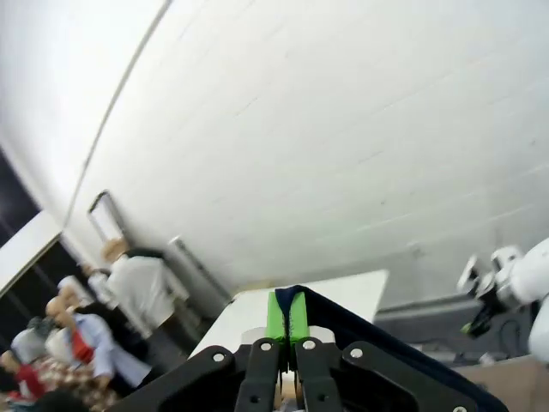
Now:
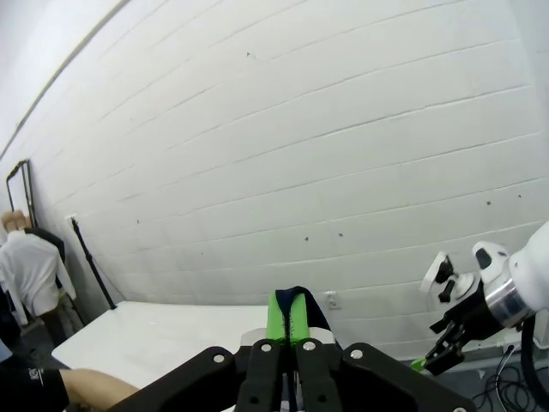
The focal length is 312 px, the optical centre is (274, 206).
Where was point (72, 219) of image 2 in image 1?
[177, 240]
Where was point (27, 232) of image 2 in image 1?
[129, 256]
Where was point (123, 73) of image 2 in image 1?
[174, 99]
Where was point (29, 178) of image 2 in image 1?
[113, 205]
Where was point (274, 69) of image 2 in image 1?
[313, 66]
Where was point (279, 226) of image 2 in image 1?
[356, 197]
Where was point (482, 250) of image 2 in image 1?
[497, 258]
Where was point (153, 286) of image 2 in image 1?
[257, 268]
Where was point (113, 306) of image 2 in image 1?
[230, 300]
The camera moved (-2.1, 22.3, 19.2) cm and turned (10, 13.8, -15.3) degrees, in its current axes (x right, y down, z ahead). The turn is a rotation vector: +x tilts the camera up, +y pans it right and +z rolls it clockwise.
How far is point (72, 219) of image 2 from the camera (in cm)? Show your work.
In image 1: (177, 240)
Lens distortion: too large to triangulate
Depth by eye ≈ 142.0 cm
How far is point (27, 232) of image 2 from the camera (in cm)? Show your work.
In image 1: (129, 256)
Lens distortion: too large to triangulate
Depth by eye ≈ 213.5 cm
